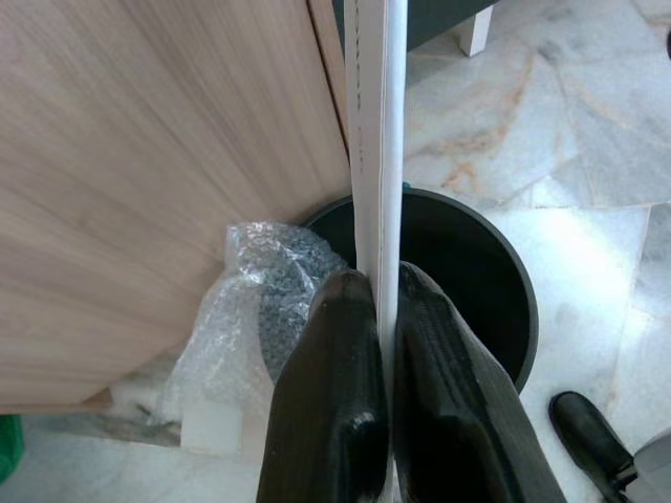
between pixel (224,420) and pixel (198,221) which is further from camera
A: pixel (198,221)
B: pixel (224,420)
Answer:
B
Could you estimate how far pixel (228,232) is from the camera?
A: 177 mm
B: 285 mm
C: 458 mm
Answer:
C
Of pixel (209,35) and pixel (480,143), which lies nearer to the camera?
A: pixel (480,143)
B: pixel (209,35)
Answer:
B
How far does the camera sit from pixel (470,94)?
A: 1733 mm
B: 1196 mm
C: 2511 mm
D: 825 mm
Answer:
D
